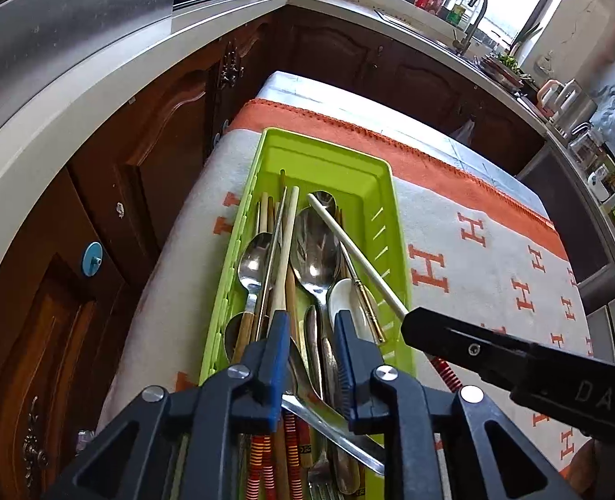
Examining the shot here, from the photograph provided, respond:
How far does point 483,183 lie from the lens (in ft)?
1.27

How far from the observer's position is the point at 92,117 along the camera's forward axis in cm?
13.9

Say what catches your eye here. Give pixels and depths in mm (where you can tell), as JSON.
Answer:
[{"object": "pale countertop", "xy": [59, 91]}, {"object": "lime-green utensil tray", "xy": [266, 155]}, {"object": "cream chopstick", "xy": [287, 246], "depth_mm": 187}]

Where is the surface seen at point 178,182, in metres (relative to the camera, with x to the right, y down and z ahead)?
(-0.221, -0.116, 0.436)

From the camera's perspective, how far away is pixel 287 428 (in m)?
0.14

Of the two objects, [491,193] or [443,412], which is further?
[491,193]

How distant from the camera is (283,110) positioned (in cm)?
32.1

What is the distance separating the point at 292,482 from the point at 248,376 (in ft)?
0.36

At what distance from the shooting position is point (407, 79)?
759 mm

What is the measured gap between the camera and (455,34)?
2.861ft

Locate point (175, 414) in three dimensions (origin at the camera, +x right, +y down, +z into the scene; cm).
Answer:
(-3.7, 4.7, 6.3)

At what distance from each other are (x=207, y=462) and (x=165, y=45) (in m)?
0.30

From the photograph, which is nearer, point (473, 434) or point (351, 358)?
point (473, 434)

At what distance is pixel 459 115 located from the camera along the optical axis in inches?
32.32

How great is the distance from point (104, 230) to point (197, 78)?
0.27m

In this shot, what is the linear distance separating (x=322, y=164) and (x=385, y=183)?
0.06 metres

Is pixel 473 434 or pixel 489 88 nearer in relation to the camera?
pixel 473 434

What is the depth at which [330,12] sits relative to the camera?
607 millimetres
